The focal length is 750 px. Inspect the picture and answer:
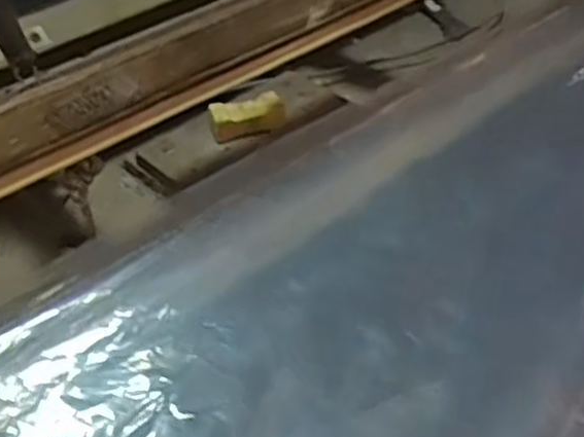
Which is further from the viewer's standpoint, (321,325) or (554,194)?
(554,194)

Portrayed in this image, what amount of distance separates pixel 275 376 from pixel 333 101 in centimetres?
23.7

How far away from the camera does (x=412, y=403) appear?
0.361 metres

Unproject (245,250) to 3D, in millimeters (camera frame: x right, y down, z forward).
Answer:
(-27, 18, 431)

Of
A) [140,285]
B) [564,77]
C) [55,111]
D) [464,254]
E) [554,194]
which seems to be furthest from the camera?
[564,77]

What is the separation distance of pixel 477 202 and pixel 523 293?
0.078 metres

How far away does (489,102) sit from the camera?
579mm

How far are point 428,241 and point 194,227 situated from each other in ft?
0.457

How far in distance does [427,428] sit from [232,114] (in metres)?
0.248

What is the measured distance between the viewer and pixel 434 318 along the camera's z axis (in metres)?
0.406

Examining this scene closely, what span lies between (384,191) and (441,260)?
0.204 ft

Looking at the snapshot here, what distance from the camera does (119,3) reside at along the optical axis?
56.4cm

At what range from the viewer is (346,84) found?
581 millimetres

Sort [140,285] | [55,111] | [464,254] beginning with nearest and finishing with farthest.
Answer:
[55,111] → [140,285] → [464,254]

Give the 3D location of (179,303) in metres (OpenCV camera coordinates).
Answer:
(-0.060, 0.045, 0.392)

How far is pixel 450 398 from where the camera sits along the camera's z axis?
14.14 inches

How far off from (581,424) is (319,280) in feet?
0.492

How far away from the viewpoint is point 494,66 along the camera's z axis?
0.604 metres

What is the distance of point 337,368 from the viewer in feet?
1.253

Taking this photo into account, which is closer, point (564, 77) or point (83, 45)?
point (83, 45)

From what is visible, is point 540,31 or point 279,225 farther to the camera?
point 540,31

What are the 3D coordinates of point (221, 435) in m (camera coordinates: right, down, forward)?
(-0.033, 0.101, 0.347)

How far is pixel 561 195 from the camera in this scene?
0.488 m
